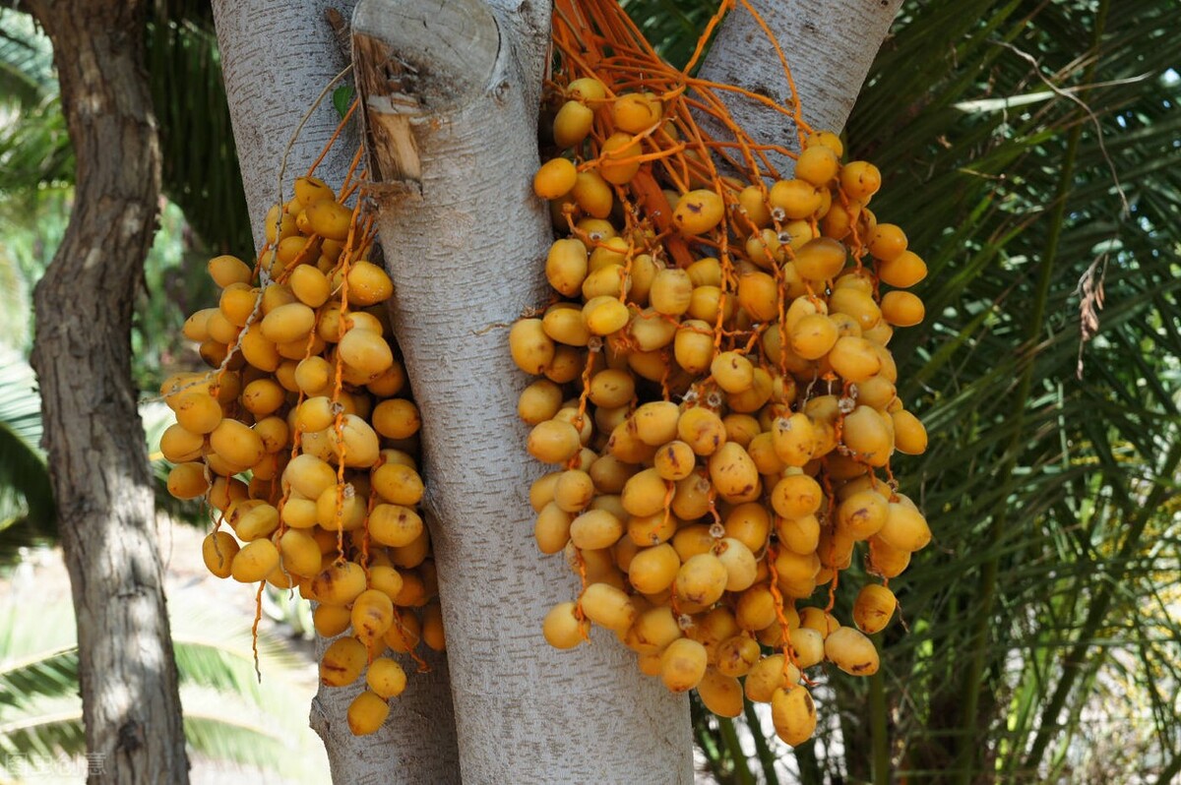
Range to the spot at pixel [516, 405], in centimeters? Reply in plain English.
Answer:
110.0 centimeters, roughly.
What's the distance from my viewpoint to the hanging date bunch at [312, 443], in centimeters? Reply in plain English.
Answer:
Around 107.5 centimeters.
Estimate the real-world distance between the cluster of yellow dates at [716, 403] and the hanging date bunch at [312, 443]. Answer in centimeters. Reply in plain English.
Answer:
It's about 25.9 centimeters.
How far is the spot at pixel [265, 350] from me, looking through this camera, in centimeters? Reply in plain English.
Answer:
The depth is 110.9 centimeters.
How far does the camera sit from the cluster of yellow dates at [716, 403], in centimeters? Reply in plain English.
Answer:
That's 103.7 centimeters.
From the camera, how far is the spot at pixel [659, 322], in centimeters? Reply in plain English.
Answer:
Somewhere near 104.8 centimeters.
